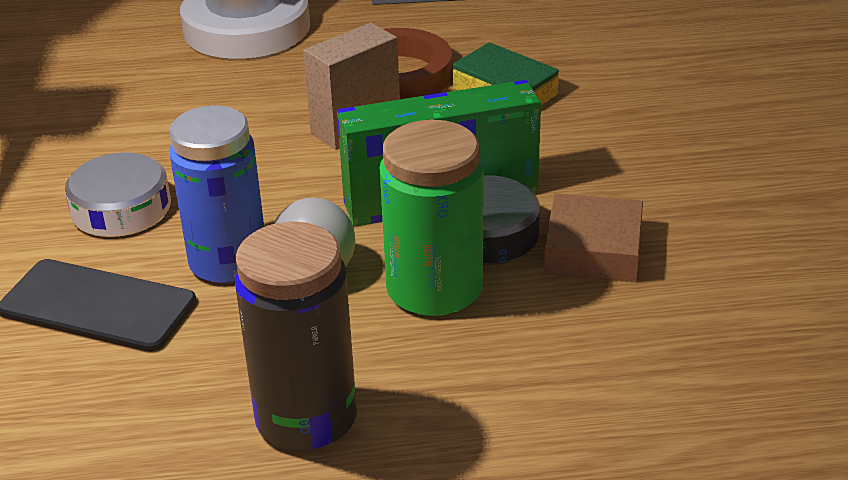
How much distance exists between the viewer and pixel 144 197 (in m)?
1.075

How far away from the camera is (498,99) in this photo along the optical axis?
1.068 metres

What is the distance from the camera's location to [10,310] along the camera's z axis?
1000 mm

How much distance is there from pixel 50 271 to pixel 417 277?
302 millimetres

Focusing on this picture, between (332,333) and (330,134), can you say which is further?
(330,134)

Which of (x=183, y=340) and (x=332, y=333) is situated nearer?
(x=332, y=333)

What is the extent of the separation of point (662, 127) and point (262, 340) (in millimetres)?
526

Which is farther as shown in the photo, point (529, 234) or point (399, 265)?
point (529, 234)

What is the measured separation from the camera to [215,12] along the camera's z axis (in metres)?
1.330

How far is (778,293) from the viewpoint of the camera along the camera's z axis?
3.305 feet

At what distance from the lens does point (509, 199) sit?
3.465 feet

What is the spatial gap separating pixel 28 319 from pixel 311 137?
1.076ft

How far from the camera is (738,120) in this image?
1.210 meters

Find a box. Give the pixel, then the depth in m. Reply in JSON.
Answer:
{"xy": [349, 76], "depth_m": 1.153}

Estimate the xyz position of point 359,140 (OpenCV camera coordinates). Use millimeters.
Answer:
(-52, -80, 1040)

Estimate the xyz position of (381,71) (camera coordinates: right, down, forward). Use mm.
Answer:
(-39, -153, 1177)

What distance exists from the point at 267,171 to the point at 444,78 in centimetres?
21.3

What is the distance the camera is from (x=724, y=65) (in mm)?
1292
